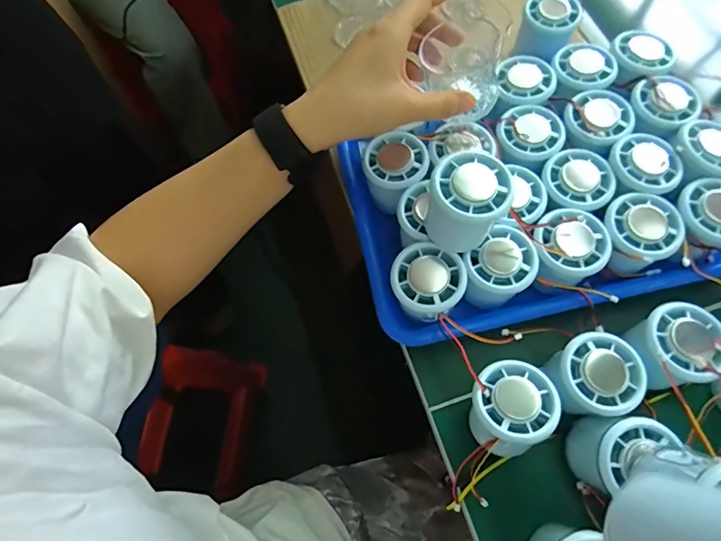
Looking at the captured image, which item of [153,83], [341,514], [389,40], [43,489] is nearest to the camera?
[43,489]

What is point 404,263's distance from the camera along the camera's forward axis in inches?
13.51

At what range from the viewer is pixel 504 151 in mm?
382

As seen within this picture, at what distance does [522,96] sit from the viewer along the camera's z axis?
1.301 ft

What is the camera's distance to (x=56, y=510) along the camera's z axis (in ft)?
0.73

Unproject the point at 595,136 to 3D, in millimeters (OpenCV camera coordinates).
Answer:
(199, -114, 375)

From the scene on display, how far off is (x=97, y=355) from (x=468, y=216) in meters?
0.26

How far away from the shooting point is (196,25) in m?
1.14

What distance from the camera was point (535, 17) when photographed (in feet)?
1.43

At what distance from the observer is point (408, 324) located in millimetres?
362

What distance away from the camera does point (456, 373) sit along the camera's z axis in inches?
14.32

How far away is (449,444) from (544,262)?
0.525ft

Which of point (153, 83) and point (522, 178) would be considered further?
point (153, 83)

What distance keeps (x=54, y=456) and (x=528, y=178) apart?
37.6cm

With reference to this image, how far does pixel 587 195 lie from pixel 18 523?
41.2 cm

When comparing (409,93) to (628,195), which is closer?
(409,93)

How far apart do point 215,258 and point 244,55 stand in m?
1.04

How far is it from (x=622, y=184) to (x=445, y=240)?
0.16 meters

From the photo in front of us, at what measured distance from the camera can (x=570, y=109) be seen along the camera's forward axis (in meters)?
0.39

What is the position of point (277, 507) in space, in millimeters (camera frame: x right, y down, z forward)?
(-86, 246, 459)

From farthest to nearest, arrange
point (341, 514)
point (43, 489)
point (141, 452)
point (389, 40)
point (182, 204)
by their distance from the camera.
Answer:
point (141, 452) > point (341, 514) > point (182, 204) > point (389, 40) > point (43, 489)

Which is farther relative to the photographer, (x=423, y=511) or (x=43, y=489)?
(x=423, y=511)

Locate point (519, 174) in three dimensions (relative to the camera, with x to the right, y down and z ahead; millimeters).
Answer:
(132, -80, 368)
